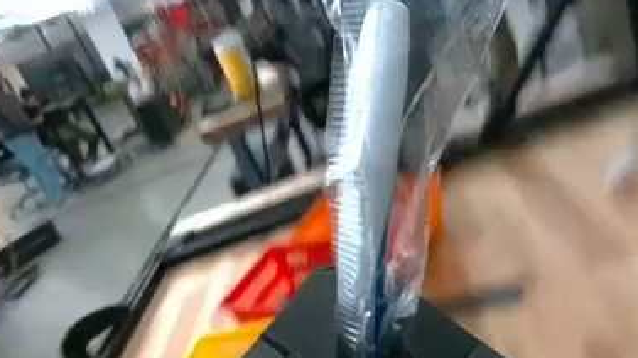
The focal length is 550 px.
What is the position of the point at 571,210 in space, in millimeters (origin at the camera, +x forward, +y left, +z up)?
(561, -257, -32)

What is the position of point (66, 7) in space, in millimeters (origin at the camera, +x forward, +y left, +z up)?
(5008, 2306, 1560)

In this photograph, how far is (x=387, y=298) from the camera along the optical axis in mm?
82

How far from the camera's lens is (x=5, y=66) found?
493.6cm

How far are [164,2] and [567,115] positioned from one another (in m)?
4.823

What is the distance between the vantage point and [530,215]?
58.5 centimetres

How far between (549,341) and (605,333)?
39mm

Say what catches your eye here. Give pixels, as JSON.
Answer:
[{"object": "clear-wrapped toothbrush", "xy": [373, 122]}]

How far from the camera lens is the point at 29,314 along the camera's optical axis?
354.3cm

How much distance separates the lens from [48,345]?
2994 mm

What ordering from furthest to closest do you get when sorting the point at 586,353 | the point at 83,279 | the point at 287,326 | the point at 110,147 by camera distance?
the point at 110,147, the point at 83,279, the point at 586,353, the point at 287,326

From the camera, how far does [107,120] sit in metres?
5.249

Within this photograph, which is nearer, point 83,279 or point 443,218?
point 443,218

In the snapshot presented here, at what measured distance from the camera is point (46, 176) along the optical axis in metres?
5.115

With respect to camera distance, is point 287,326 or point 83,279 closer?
point 287,326

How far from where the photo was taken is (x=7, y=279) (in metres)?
4.187

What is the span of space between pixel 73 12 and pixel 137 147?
134.9 cm

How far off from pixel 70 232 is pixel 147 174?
0.912 m
